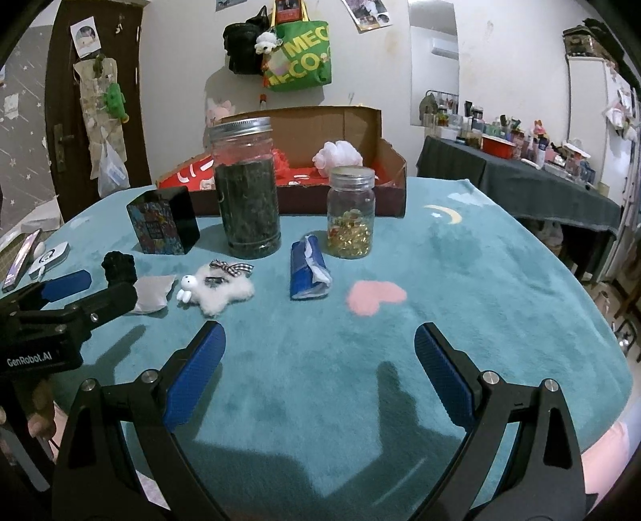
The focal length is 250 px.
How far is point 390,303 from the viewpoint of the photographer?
174 millimetres

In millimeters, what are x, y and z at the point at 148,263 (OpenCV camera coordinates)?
(-186, 8, 225)

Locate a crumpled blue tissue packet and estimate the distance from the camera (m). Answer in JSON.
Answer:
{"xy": [309, 273], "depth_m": 0.185}

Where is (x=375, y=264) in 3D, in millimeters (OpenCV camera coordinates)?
(51, 8, 217)

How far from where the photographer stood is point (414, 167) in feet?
4.243

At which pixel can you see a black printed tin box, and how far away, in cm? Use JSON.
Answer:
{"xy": [164, 223], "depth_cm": 21.7}

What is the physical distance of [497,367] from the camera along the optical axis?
114mm

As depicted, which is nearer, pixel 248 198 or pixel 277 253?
pixel 248 198

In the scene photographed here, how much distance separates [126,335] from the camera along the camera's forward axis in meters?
0.141

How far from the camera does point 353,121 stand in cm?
45.9

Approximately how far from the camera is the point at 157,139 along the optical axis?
1291mm

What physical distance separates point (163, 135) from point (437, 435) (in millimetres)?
1849

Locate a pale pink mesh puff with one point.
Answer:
(339, 154)

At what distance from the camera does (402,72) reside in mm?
999

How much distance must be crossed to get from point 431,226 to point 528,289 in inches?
5.60

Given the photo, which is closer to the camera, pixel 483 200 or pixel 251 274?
pixel 251 274

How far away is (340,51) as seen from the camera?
0.973m

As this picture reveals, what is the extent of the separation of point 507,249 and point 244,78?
4.751 feet

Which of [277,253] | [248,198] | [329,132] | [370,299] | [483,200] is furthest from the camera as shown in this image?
[329,132]

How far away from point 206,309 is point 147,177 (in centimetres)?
178.9
